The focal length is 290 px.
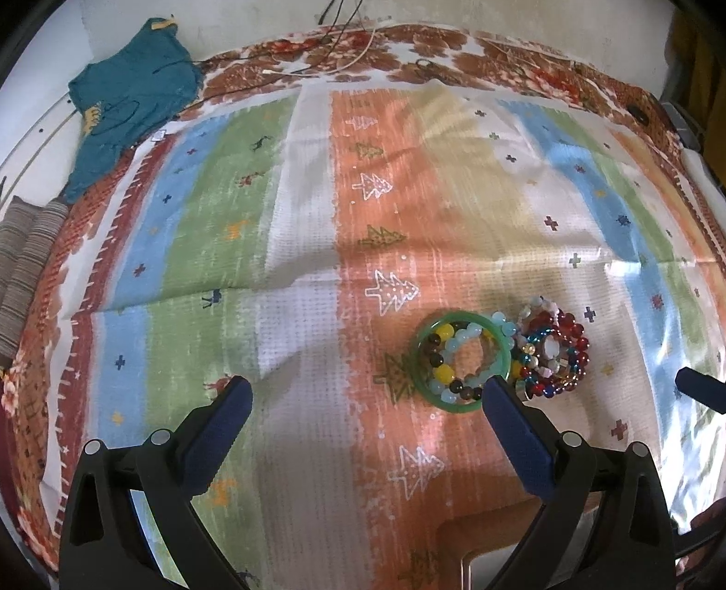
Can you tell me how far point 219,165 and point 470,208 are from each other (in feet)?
1.068

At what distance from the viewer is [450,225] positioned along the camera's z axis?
0.856ft

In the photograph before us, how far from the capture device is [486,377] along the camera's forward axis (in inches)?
7.63

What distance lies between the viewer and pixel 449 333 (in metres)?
0.210

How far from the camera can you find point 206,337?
208 millimetres

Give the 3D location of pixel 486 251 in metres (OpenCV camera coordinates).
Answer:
(0.112, -0.039, 0.238)

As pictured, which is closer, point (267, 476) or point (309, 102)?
point (267, 476)

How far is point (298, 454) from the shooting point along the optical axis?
6.62 inches

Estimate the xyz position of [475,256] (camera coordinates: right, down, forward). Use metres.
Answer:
(0.098, -0.034, 0.233)

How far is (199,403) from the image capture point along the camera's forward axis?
7.42 inches

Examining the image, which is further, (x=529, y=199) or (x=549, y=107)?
(x=549, y=107)

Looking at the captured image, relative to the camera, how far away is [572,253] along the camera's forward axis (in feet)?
0.746

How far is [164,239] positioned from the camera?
27.1cm

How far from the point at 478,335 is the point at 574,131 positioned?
1.698 feet

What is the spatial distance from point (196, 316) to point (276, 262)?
0.285 feet

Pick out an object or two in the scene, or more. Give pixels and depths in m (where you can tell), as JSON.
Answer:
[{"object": "green bangle", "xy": [422, 361]}, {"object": "teal garment", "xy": [131, 102]}, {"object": "striped cloth", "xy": [316, 204], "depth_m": 0.279}, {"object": "grey metal tin", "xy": [492, 574]}]

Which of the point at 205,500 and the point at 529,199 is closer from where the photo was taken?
the point at 205,500

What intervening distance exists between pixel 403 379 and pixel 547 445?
5.54 inches
